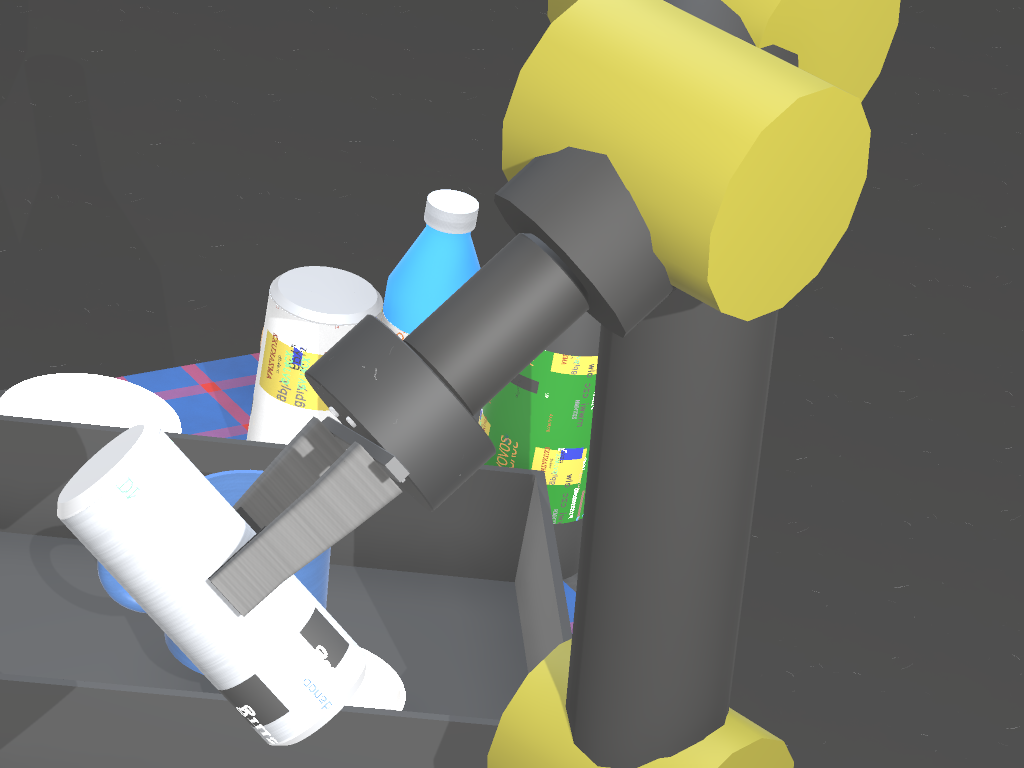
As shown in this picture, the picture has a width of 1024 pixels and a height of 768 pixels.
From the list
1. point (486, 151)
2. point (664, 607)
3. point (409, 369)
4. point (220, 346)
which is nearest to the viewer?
point (409, 369)

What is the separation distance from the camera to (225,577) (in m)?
1.51

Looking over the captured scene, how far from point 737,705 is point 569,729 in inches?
75.62

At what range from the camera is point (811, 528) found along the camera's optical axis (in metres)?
4.08

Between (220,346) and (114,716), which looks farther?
(220,346)

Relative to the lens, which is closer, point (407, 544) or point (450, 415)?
point (450, 415)

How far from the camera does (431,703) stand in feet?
6.88

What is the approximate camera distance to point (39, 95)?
4.68 m

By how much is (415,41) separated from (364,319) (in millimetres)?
3482

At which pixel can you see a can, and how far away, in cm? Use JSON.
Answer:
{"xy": [171, 570], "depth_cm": 151.1}

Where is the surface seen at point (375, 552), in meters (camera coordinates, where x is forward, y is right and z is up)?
(2.202, -0.077, -0.096)

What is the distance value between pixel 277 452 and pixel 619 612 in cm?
42.8

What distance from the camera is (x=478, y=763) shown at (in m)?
1.97

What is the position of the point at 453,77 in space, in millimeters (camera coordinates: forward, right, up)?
(4924, -74, 389)

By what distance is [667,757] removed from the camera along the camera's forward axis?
5.991 ft

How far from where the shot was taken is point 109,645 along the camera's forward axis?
209.4cm

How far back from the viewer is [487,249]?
4519 mm

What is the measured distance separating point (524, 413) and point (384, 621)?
14.0 cm
